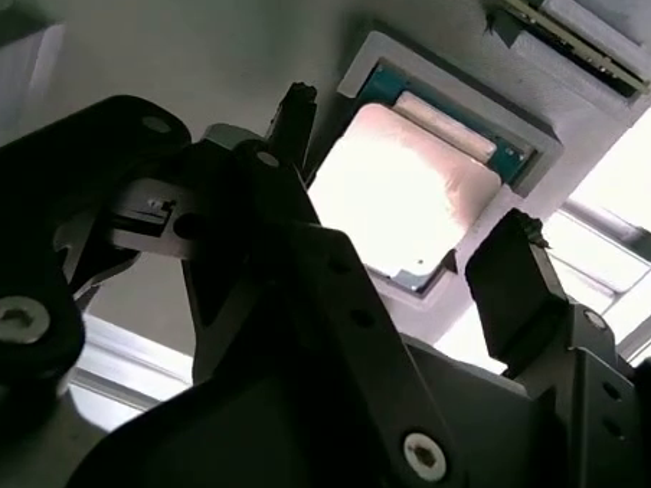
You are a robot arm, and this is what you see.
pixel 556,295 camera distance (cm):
11.7
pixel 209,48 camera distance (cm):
14.7
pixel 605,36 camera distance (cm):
11.4
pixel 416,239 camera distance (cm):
15.6
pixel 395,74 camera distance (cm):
13.5
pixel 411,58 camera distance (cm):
13.2
